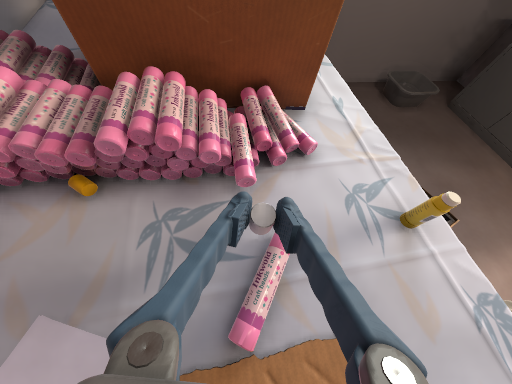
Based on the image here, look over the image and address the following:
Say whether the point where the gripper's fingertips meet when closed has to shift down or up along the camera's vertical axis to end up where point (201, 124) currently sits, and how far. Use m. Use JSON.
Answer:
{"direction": "up", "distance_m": 0.101}

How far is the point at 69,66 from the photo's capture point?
0.336m

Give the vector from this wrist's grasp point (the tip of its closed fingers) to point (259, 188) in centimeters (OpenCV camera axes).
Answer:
(-0.1, -2.2, 11.0)

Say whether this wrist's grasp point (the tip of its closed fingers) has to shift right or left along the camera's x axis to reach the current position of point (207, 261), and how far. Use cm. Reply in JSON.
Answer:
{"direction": "left", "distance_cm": 3.1}

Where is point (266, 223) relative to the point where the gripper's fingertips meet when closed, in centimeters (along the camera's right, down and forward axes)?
(0.2, 0.9, -1.5)

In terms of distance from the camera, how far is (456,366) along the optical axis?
0.659 feet

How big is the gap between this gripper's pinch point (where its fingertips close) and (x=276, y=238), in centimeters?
6.4

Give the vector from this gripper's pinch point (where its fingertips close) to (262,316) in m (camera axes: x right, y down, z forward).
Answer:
(0.000, 0.100, 0.010)

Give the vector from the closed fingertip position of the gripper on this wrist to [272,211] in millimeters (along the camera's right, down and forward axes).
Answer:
(8, 0, -10)

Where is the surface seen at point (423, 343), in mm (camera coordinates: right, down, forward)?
(177, 160, 208)

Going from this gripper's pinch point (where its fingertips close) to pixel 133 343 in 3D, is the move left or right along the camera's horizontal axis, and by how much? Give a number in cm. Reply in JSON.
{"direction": "left", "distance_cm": 4.2}

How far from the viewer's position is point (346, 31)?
1414 millimetres

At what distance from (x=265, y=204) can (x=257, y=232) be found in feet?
0.089

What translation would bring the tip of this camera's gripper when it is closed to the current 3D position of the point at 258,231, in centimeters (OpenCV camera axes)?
(-0.4, 1.7, -0.4)

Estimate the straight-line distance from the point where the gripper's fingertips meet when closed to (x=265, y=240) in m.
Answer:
0.084

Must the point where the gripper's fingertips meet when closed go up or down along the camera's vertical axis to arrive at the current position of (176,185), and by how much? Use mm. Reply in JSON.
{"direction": "up", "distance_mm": 26}

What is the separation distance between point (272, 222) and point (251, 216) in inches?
0.71

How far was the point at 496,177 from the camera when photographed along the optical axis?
1.337 m

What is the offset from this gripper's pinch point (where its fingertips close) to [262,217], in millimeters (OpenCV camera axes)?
(-1, 4, -13)
